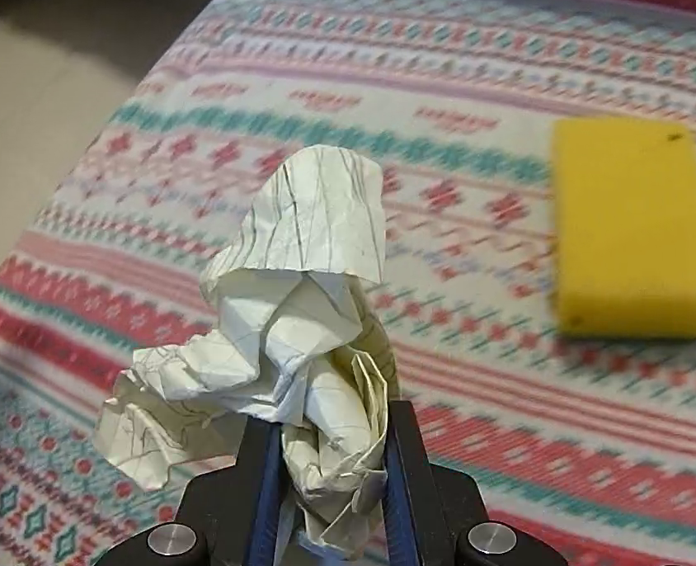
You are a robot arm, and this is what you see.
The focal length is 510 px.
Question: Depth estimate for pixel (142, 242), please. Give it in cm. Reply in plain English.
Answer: Its depth is about 25.7 cm.

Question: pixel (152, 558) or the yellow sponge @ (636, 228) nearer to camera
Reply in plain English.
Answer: The closer one is pixel (152, 558).

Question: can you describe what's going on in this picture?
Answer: a black gripper with blue inner pads is pinching a crumpled sheet of lined paper. below it is a fabric surface with colourful patterned stripes in red, pink, teal and white, and a yellow block that looks like a sponge sits off to the right. a plain beige area shows in the top left corner.

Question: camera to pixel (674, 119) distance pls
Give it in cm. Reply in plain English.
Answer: The depth is 24.1 cm.

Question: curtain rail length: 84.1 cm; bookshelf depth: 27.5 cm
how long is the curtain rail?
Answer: 84.1 cm

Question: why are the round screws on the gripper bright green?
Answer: they aren't green, the round screws are silvery grey.

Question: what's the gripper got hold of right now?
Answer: a crumpled piece of lined paper

